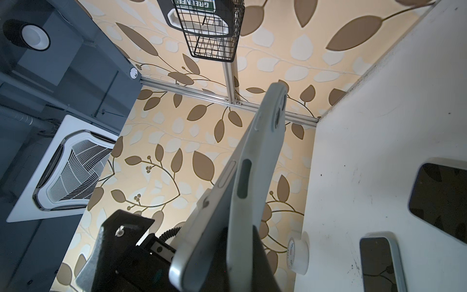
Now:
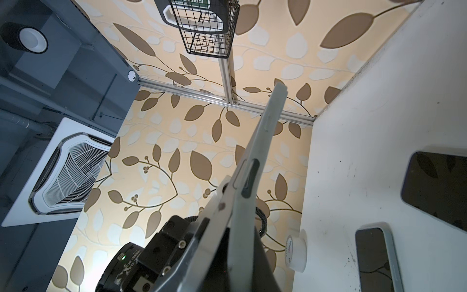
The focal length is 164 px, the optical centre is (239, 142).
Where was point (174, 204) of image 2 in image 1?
[177, 204]
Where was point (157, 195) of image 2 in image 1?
[159, 195]
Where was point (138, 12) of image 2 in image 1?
[140, 12]
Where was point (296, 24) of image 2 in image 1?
[302, 26]
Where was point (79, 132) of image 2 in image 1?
[82, 129]
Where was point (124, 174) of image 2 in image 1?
[127, 174]
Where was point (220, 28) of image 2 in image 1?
[225, 33]
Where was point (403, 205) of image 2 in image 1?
[410, 216]
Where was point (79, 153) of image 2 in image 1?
[82, 150]
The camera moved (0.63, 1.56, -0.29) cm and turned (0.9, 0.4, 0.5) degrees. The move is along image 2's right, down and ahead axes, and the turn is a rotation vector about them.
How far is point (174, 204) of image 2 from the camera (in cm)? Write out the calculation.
In image 1: (177, 204)
Lens distortion: small
Without the rotation = (177, 204) rotated by (-0.9, -0.4, -0.5) degrees = (176, 208)
Shift in y = 208 − 204 = 4 px, too small to triangulate
Depth ≈ 74.3 cm
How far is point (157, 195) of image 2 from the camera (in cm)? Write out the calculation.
In image 1: (159, 195)
Lens distortion: small
Without the rotation = (159, 195) rotated by (-0.9, -0.4, -0.5) degrees = (158, 199)
Shift in y = 199 − 195 = 4 px, too small to triangulate
Depth ≈ 75.6 cm
